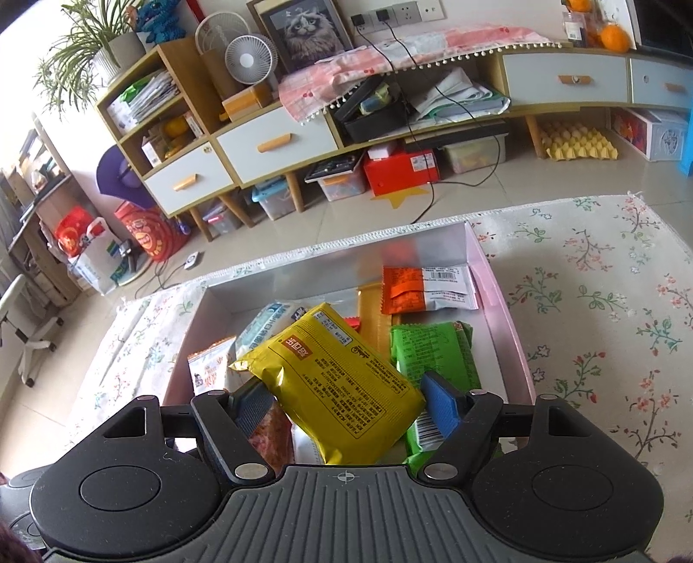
**Question:** Depth of the spot at pixel (510, 250) from the viewer?
Options: 148 mm | 257 mm
**Answer:** 257 mm

**Question:** Identify whichever of the spot at pixel (235, 182) and the spot at pixel (524, 308) lies farther from the camera.
Options: the spot at pixel (235, 182) | the spot at pixel (524, 308)
**Answer:** the spot at pixel (235, 182)

**Question:** I need to know which is nearer the camera, the spot at pixel (285, 178) or the spot at pixel (243, 334).
Options: the spot at pixel (285, 178) | the spot at pixel (243, 334)
**Answer:** the spot at pixel (243, 334)

